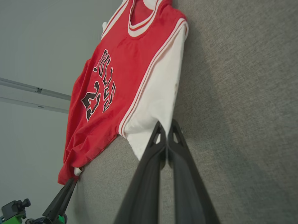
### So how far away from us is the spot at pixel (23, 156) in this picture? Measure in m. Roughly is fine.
0.88 meters.

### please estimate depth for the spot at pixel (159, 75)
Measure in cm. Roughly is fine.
15 centimeters.

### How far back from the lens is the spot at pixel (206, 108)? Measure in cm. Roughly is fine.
13 centimeters.

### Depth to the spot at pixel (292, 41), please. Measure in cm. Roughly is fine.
8 centimeters.

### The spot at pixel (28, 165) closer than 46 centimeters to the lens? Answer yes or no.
No.

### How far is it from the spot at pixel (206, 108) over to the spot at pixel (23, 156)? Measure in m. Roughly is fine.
1.09 meters.

